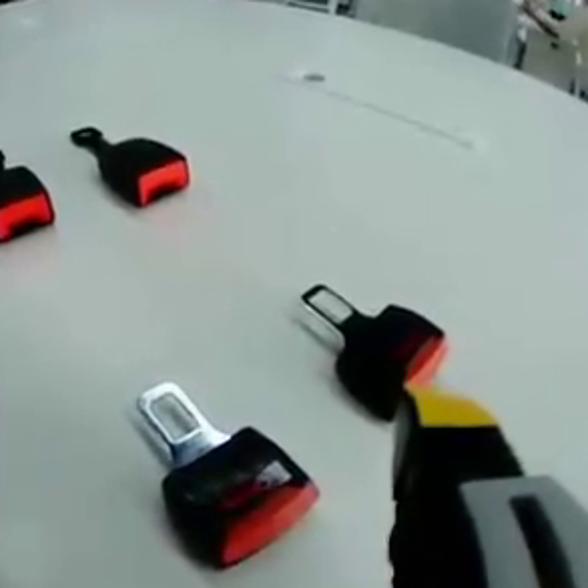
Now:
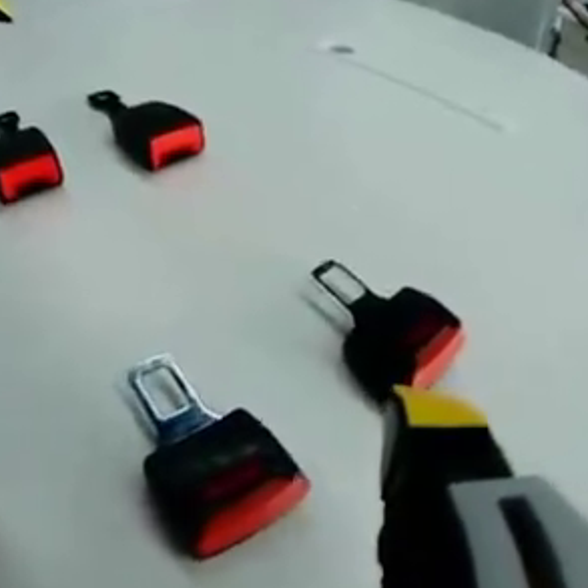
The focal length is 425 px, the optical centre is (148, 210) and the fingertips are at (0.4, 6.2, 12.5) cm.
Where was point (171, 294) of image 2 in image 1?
[168, 325]
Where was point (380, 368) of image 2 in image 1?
[371, 383]
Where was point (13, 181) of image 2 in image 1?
[6, 221]
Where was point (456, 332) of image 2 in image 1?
[440, 343]
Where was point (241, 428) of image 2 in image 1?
[251, 445]
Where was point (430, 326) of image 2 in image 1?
[415, 340]
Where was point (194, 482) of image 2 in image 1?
[211, 498]
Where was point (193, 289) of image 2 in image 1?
[189, 320]
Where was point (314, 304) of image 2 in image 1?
[305, 326]
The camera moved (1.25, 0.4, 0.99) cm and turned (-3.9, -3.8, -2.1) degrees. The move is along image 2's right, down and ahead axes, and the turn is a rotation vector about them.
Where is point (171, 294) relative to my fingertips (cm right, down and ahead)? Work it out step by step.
Same point in image 1: (168, 325)
Lens distortion: small
Corrected for the turn = (168, 325) rotated by (3.9, 3.8, 2.1) degrees = (192, 296)
Disparity in x = 192 - 171 = 21 px
Pixels from centre = 192 - 148 = 44 px
Depth = (focal length * move right - pixels from centre * move ahead) / disparity = (425 * 1.25 - 44 * 0.99) / 21 = (531.25 - 43.56) / 21 = 487.69 / 21 = 23.2 cm
Right of the camera = (x - centre x) * depth / focal length = (171 - 148) * 23.2 / 425 = 1.3 cm
Down from the camera = (y - centre y) * depth / focal length = (294 - 210) * 23.2 / 425 = 4.6 cm
From the fingertips = (right, down, depth) - fingertips = (1.3, 4.6, 23.2) - (0.4, 6.2, 12.5) = (0.9, -1.6, 10.7) cm
Is that point where the fingertips would close? no
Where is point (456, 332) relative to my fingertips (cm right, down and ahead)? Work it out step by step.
Same point in image 1: (440, 343)
Lens distortion: too large to triangulate
Estimated depth ~ 15.4 cm
Right of the camera ~ 14.4 cm
Down from the camera ~ 5.7 cm
From the fingertips = (right, down, depth) - fingertips = (14.4, 5.7, 15.4) - (0.4, 6.2, 12.5) = (14.0, -0.5, 2.9) cm
Is that point where the fingertips would close? no
